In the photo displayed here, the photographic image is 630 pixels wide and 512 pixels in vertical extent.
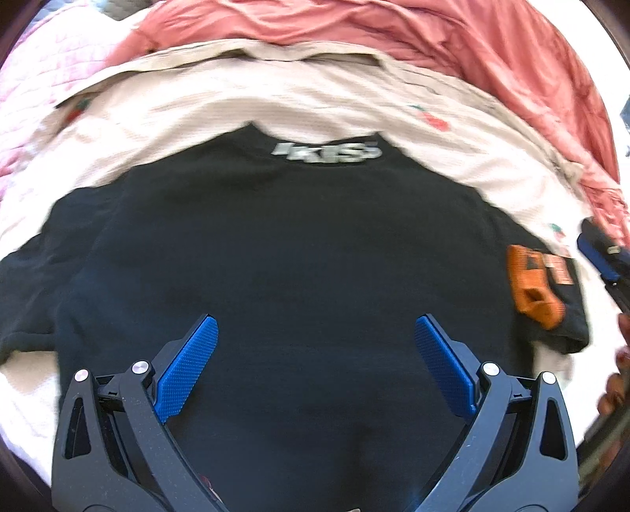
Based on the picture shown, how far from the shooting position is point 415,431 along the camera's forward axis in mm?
110

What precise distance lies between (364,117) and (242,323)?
0.250m

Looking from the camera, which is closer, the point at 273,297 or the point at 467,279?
the point at 273,297

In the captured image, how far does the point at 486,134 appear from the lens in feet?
0.996

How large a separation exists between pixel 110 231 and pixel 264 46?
0.368 meters

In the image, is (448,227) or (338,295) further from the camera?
(448,227)

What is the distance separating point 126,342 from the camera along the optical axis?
4.32 inches

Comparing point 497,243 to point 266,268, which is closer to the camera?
point 266,268

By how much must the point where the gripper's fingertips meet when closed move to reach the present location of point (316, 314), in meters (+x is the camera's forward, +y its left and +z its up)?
(0.012, -0.002, -0.003)

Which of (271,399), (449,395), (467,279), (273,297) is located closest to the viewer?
(449,395)

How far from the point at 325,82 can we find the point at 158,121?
0.743 feet

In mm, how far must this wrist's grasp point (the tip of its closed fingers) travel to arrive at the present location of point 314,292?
20

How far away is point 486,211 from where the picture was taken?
211 millimetres

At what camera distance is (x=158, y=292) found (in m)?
0.131

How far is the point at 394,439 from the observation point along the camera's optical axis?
0.107 m

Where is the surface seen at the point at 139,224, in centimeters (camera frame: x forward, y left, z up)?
(14.8, 13.2, 2.1)

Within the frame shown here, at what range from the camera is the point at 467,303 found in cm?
15.9

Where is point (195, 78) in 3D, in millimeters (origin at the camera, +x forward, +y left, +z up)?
(255, 173, 252)

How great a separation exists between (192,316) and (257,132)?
16.4 centimetres

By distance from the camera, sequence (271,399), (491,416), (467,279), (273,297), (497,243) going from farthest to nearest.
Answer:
(497,243)
(467,279)
(273,297)
(271,399)
(491,416)

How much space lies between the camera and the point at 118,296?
0.397ft

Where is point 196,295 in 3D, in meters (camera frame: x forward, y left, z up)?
(0.135, 0.073, -0.027)

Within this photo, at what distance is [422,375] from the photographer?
0.427 feet

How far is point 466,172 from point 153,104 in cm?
41.7

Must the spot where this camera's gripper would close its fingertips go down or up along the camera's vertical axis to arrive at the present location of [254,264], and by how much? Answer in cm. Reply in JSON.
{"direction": "up", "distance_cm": 2.6}

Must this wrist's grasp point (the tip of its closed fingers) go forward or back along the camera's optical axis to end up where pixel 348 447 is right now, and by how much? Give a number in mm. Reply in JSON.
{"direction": "back", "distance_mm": 28}
